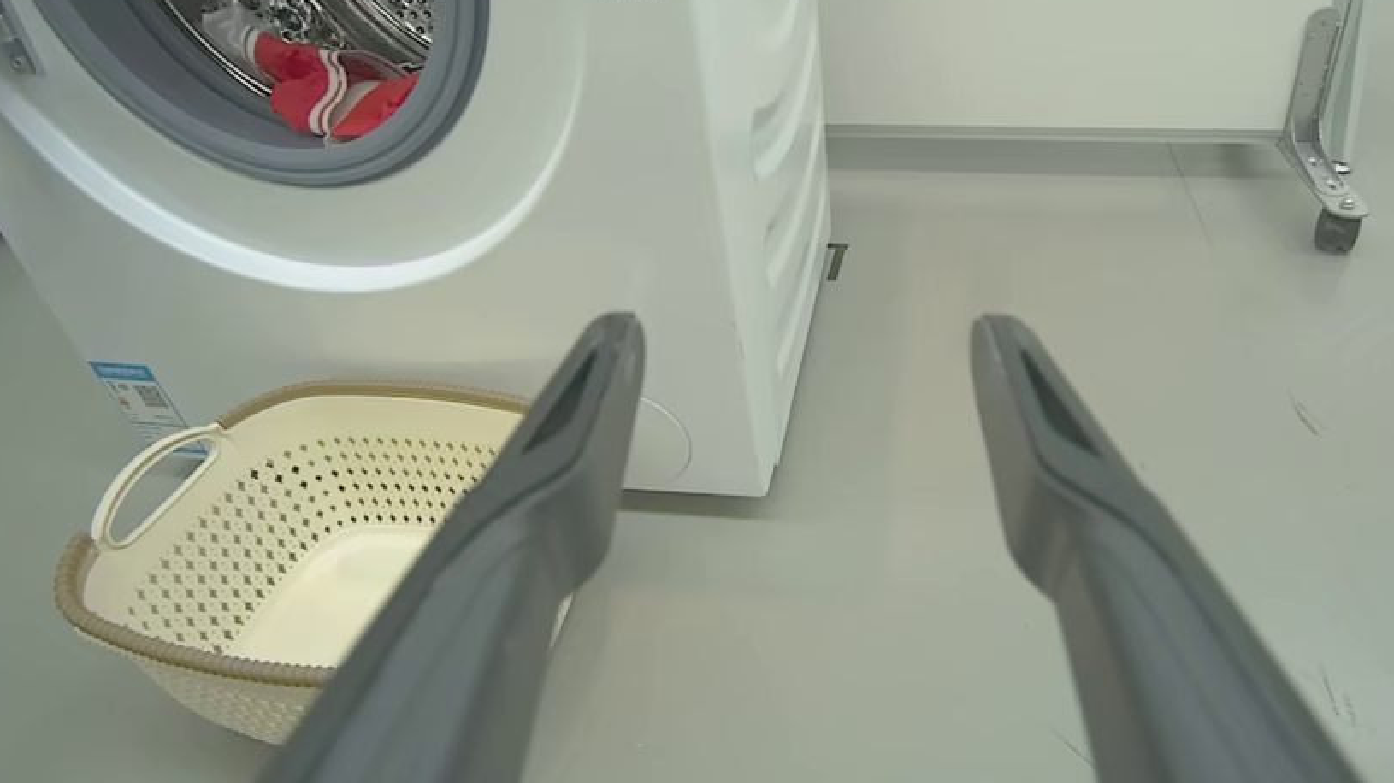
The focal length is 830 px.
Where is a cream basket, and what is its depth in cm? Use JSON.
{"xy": [238, 590], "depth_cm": 65.0}
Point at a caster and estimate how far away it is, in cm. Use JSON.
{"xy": [1333, 226], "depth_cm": 95.4}
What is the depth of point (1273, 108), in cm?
105.6
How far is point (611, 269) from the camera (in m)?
0.581
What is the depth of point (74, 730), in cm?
59.7
